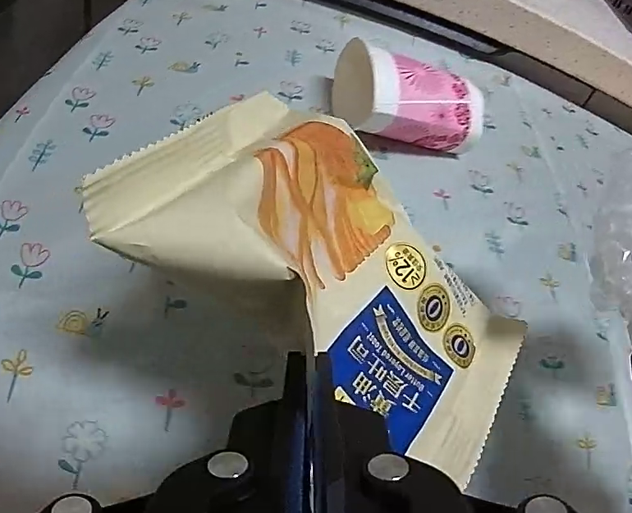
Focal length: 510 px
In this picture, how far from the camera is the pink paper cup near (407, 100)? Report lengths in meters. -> About 0.268 meters.
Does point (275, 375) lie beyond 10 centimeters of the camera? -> Yep.
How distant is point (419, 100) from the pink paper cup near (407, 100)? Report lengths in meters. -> approx 0.009 meters
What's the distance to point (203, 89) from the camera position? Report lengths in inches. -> I'd estimate 11.8 inches.
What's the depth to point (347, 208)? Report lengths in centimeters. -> 15.1 centimeters.
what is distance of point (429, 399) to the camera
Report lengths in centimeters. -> That's 14.8 centimeters.
